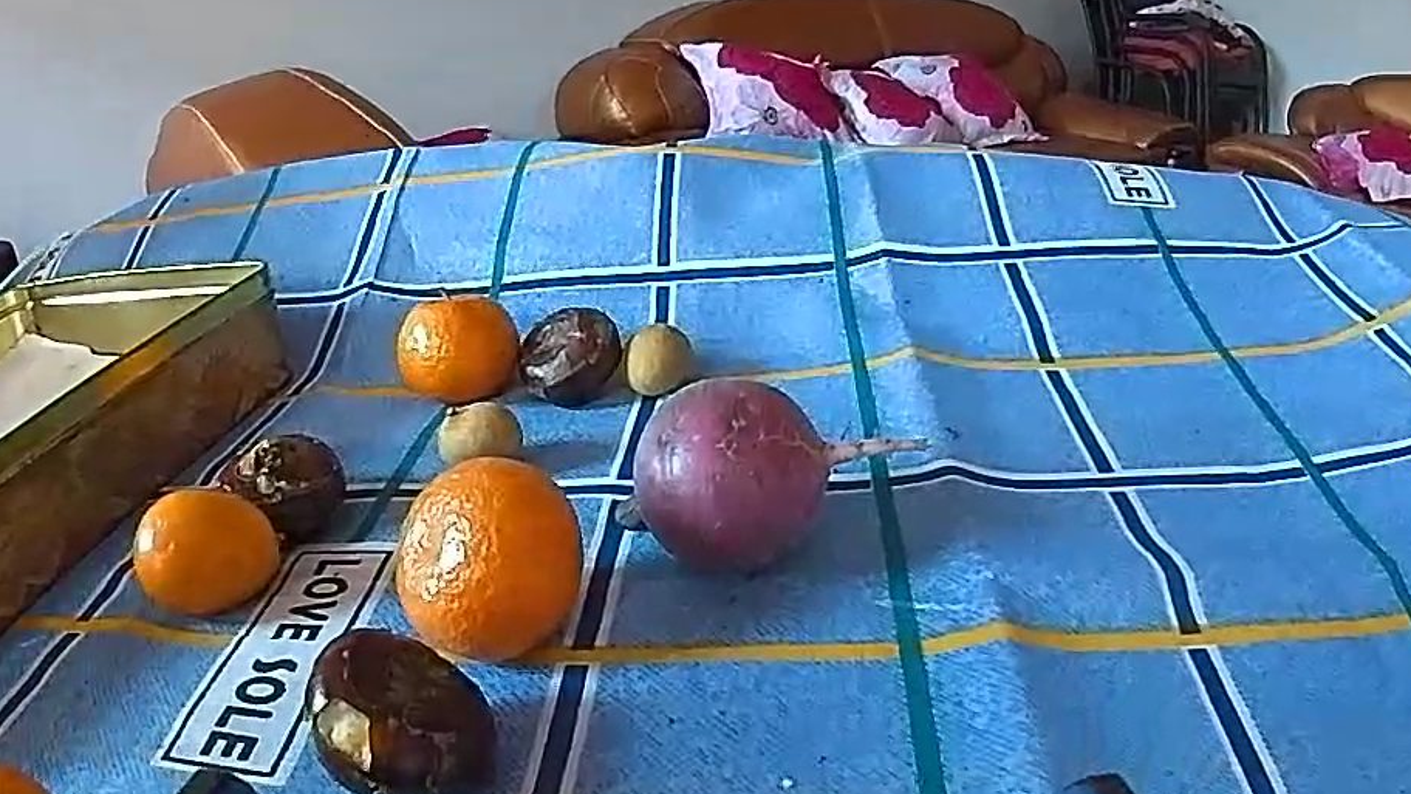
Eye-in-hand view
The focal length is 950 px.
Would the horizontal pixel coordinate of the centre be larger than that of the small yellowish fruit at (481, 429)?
yes
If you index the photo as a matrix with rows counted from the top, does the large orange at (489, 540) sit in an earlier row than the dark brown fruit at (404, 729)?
yes
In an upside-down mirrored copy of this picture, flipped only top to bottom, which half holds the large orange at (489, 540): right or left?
left
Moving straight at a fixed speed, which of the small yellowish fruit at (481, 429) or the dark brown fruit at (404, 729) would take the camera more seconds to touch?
the small yellowish fruit
